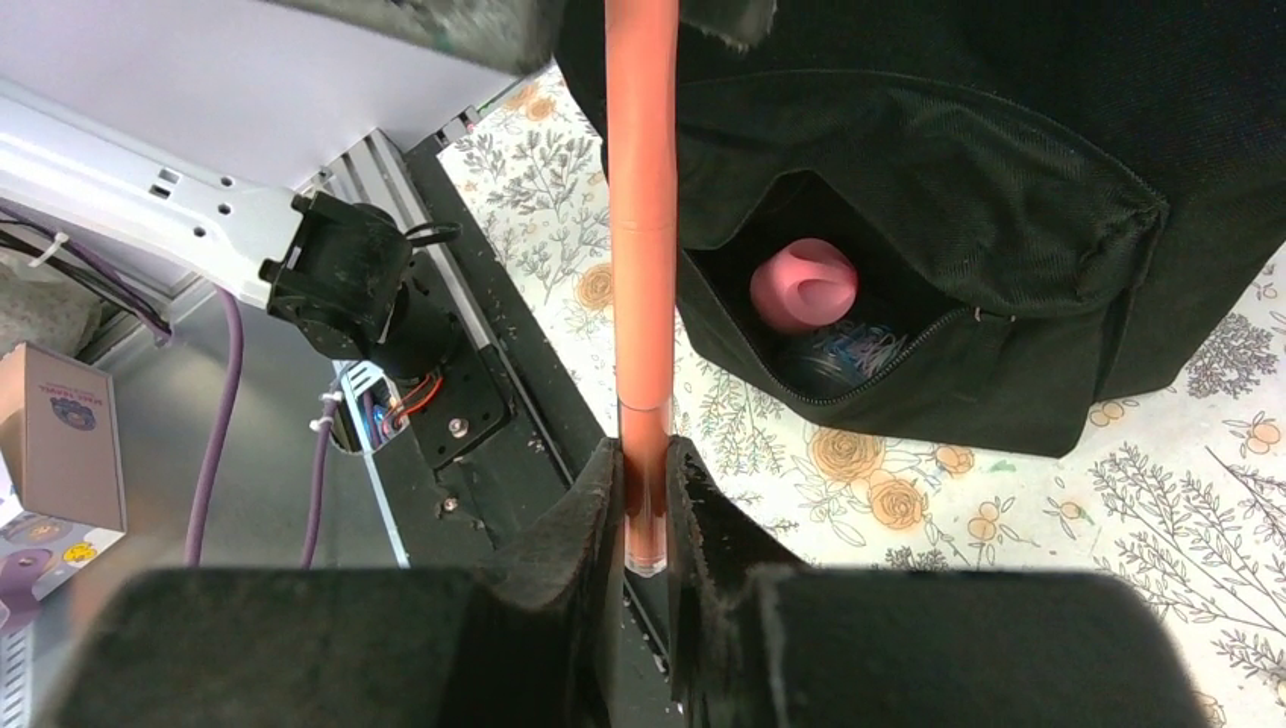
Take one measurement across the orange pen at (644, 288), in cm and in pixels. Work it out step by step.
True span ≈ 1.1 cm
Endpoints: (614, 288), (674, 288)
Apparent span = 674 − 614 = 60 px
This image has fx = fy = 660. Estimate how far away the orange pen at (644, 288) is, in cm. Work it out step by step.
Depth = focal length × true span ÷ apparent span = 660 × 1.1 ÷ 60 = 12.1 cm
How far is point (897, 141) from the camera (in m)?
0.233
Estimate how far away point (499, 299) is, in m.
0.523
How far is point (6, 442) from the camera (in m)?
0.526
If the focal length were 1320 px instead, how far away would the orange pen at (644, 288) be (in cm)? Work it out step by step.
Depth = focal length × true span ÷ apparent span = 1320 × 1.1 ÷ 60 = 24.2 cm
